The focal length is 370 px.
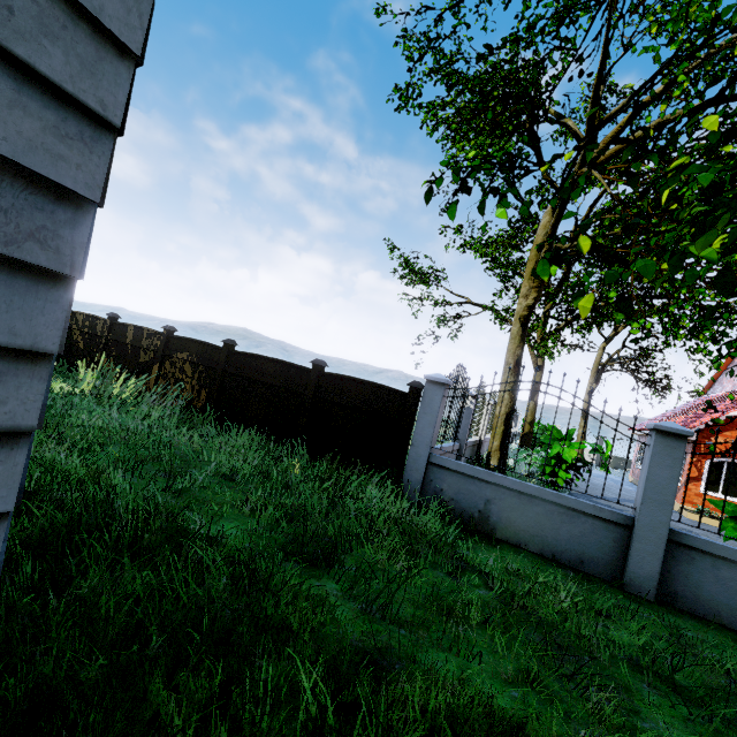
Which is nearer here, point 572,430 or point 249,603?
point 249,603

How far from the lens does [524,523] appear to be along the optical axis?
563 centimetres

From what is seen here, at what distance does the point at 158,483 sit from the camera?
4.70m

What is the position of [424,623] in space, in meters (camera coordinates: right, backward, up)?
(0.47, -3.08, -2.13)

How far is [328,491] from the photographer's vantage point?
5.73 m

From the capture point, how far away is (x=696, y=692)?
121 inches

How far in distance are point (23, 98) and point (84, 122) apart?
0.48ft

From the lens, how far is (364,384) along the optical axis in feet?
23.3

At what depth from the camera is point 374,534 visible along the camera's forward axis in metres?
4.52

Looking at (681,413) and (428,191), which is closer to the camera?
(428,191)

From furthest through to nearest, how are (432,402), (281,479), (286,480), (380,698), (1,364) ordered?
(432,402) > (281,479) > (286,480) > (380,698) > (1,364)

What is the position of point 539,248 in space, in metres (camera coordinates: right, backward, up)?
(1.14, -2.45, 0.80)

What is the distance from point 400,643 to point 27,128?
10.8ft

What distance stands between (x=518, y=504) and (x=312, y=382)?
4310mm

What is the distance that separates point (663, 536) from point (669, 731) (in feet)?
10.3

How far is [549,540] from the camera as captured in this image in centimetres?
546

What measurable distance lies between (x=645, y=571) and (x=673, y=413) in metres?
21.9

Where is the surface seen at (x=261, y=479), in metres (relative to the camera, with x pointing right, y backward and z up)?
(-1.63, -5.63, -1.70)

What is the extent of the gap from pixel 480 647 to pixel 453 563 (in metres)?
1.46

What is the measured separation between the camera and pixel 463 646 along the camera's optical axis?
295cm

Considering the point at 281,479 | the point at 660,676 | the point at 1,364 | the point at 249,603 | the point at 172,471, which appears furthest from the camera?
the point at 281,479

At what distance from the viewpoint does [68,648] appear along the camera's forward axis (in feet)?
6.63
